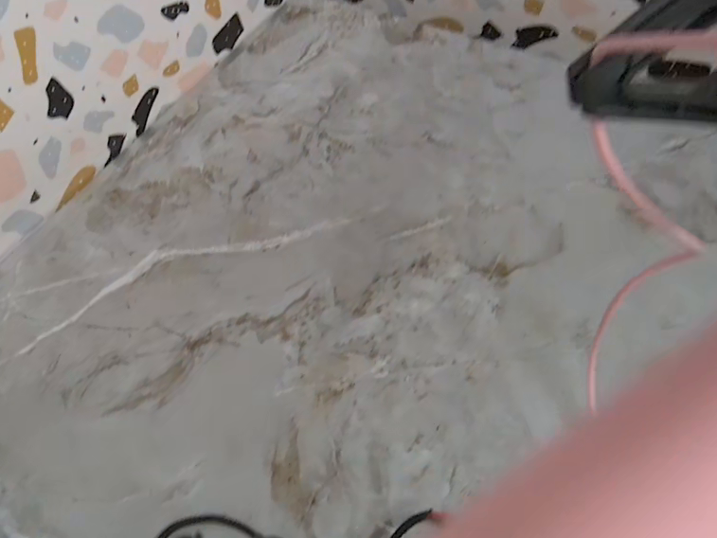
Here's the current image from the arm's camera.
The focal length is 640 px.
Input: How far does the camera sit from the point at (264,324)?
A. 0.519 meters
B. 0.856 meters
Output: A
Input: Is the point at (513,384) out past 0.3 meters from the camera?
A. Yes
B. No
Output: A
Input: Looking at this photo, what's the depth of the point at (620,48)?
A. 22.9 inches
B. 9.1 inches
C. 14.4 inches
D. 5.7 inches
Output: B
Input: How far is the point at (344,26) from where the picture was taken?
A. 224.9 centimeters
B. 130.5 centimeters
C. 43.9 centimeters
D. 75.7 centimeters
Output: D
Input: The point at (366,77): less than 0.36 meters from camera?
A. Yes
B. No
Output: B
